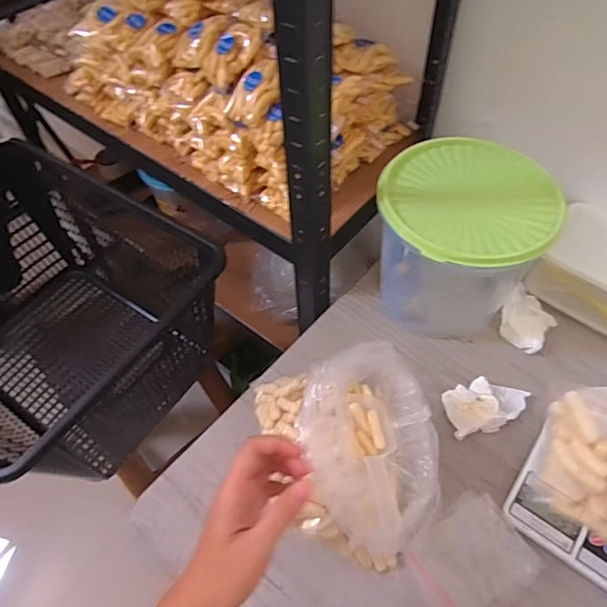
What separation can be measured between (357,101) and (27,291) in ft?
2.801

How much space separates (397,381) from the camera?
51.3cm

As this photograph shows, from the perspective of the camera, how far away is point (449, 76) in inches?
28.57

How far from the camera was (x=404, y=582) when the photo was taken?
485 mm

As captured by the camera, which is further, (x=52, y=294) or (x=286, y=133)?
(x=52, y=294)

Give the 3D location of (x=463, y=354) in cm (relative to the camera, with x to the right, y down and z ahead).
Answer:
(21.9, 7.0, 64.5)

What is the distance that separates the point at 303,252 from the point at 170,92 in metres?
0.314

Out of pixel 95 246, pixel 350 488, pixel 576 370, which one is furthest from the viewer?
pixel 95 246

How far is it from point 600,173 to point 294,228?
46.4 centimetres

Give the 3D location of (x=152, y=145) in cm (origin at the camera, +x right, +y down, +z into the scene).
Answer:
(-25.6, -26.9, 80.2)

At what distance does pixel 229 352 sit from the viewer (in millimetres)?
1401

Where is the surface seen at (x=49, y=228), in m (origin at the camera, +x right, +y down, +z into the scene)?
(-0.575, -0.170, 1.068)

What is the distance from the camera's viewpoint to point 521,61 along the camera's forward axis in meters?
0.683

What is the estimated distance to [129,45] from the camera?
70.6 cm

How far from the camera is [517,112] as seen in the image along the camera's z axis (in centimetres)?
72.0

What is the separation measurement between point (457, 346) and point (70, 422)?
20.07 inches

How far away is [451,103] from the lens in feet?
2.451

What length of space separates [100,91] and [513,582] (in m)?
0.926

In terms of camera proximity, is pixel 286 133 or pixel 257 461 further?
pixel 286 133

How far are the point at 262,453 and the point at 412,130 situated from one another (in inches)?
24.36

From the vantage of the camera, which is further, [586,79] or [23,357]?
[23,357]

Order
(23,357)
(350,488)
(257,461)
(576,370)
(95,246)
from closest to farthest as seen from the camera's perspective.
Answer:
(257,461) → (350,488) → (576,370) → (23,357) → (95,246)

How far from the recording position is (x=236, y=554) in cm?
29.1
